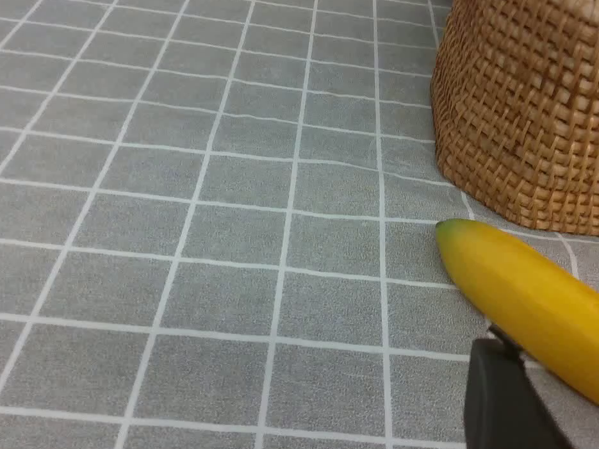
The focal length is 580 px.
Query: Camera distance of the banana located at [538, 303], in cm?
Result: 23.2 centimeters.
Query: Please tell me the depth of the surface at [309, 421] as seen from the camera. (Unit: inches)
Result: 8.6 inches.
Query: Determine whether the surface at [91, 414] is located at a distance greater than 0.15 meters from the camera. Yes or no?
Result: Yes.
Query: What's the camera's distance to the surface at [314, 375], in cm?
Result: 23.1 centimeters.
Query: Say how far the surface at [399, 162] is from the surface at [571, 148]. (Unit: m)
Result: 0.099 meters.
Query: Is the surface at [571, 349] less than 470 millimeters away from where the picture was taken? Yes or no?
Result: Yes.
